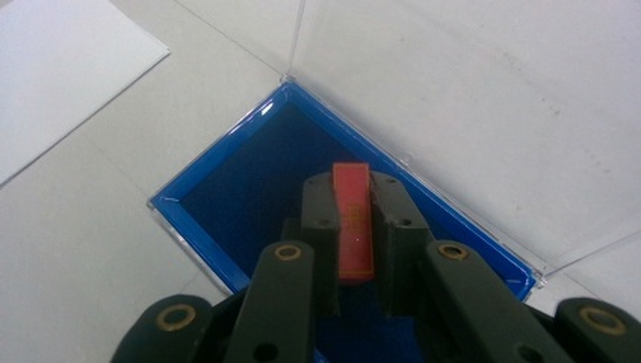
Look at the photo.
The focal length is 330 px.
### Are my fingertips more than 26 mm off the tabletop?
Yes

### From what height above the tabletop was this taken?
The camera is at 146 mm.

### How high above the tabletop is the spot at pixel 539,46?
Its height is 0 mm.

